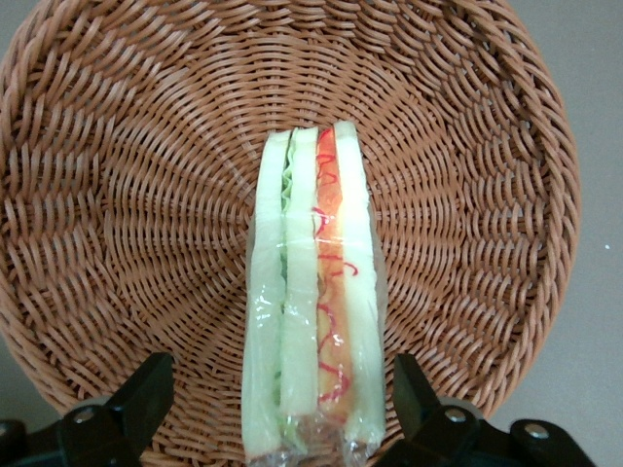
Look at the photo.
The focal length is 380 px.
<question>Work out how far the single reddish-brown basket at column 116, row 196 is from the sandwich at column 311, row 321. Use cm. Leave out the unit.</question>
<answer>14.8</answer>
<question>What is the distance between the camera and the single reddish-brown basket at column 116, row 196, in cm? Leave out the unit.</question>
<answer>21.6</answer>
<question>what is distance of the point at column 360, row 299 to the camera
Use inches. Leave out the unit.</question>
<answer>5.7</answer>
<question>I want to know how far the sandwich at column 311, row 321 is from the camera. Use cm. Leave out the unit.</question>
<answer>13.6</answer>
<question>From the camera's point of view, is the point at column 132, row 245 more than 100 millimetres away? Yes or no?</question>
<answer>yes</answer>
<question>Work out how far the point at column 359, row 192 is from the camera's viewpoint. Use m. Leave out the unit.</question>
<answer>0.166</answer>
